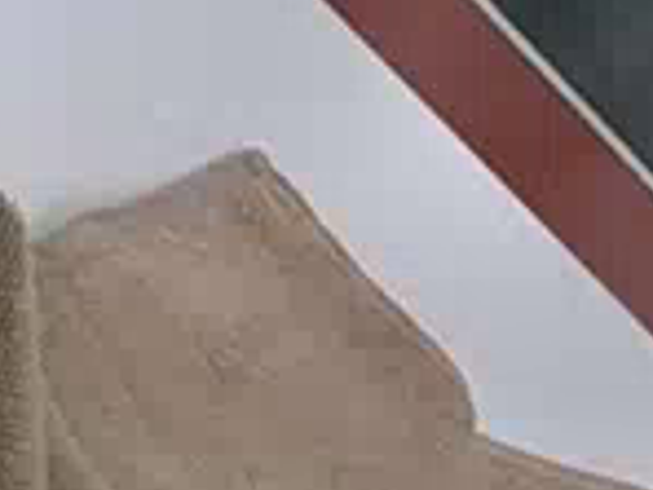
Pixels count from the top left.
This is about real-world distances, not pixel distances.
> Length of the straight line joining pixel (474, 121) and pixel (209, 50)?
219.2 cm
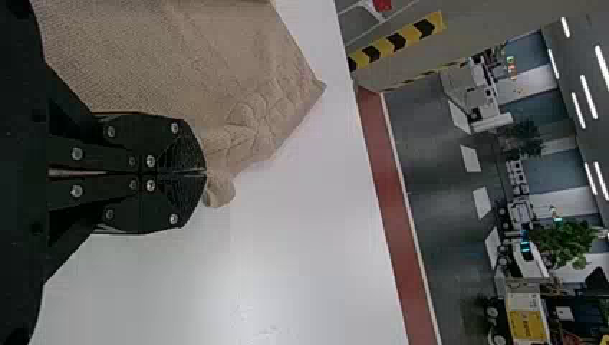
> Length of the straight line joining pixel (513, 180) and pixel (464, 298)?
899.1 cm
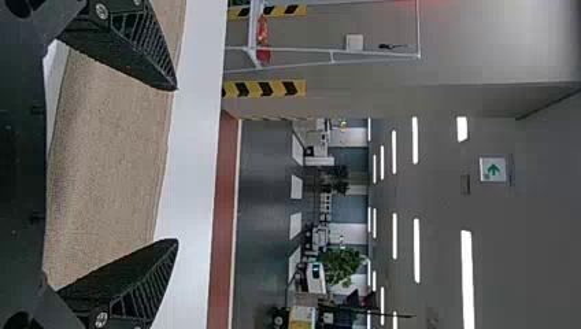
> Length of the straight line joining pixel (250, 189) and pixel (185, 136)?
322.1 cm
